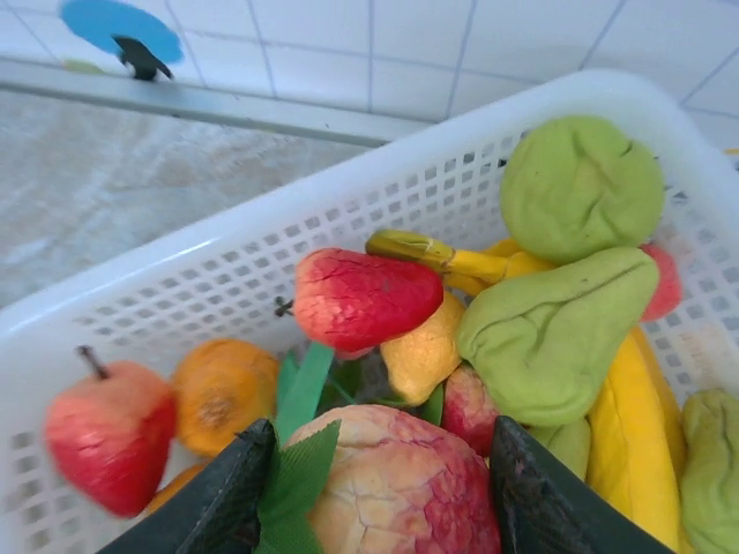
<question>How far does the red strawberry at (364, 298) lie from the point of view of this shot in millimetres? A rough figure will do. Reply in plain English.</question>
<answer>The red strawberry at (364, 298) sits 203 mm from the camera.</answer>
<question>I want to know how far the spot at pixel (172, 297) is from the camera. Answer in millimetres. A rough figure will do. Reply in plain English.</question>
<answer>The spot at pixel (172, 297) has a depth from the camera of 214 mm.</answer>
<question>In this image, which is closer: the red apple at (110, 432) or the pink-and-cream fruit at (404, 496)? Reply in plain English.</question>
<answer>Of the red apple at (110, 432) and the pink-and-cream fruit at (404, 496), the one in front from the camera's view is the pink-and-cream fruit.</answer>
<question>How far off is the banana at (629, 444) from whoever took this picture in millimetres? A rough figure will do. Reply in plain English.</question>
<answer>Seen from the camera, the banana at (629, 444) lies at a depth of 195 mm.</answer>
<question>Estimate how far from the lens the spot at pixel (395, 322) is. Answer in millimetres. A rough figure will do. Reply in plain English.</question>
<answer>In this image, the depth of the spot at pixel (395, 322) is roughly 208 mm.</answer>
